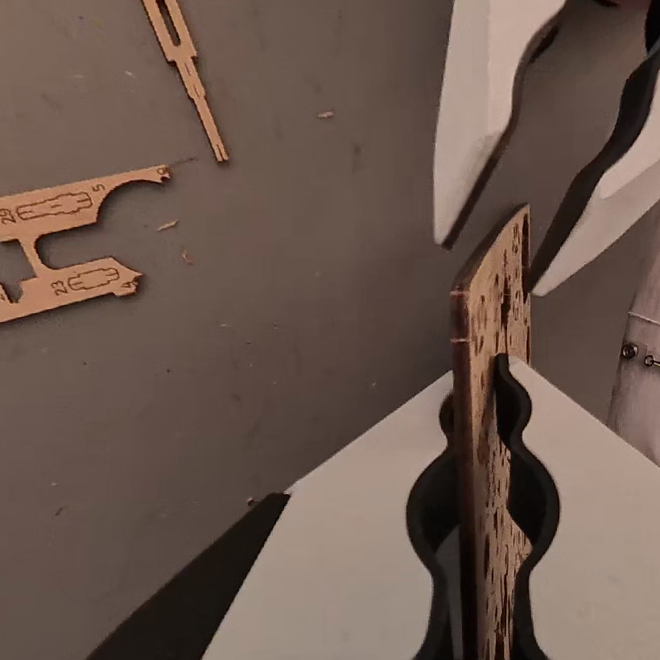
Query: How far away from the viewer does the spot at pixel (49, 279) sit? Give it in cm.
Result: 19.9 centimeters
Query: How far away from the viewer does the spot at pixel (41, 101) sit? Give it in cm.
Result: 19.5 centimeters
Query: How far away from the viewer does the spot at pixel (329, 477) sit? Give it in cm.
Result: 9.9 centimeters
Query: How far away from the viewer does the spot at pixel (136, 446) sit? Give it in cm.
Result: 21.6 centimeters
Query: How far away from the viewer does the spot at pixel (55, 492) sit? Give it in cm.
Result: 21.1 centimeters
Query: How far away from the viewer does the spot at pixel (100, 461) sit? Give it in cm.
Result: 21.4 centimeters
